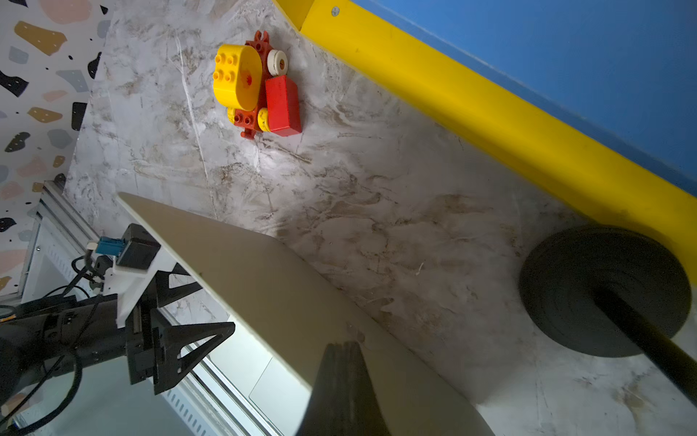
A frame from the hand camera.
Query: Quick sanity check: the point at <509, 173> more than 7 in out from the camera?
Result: Yes
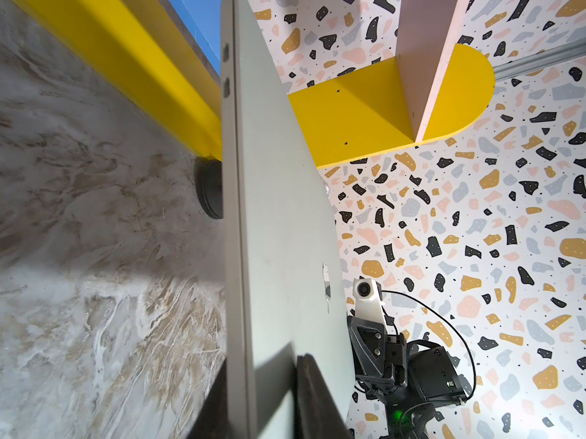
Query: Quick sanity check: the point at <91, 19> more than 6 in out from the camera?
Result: Yes
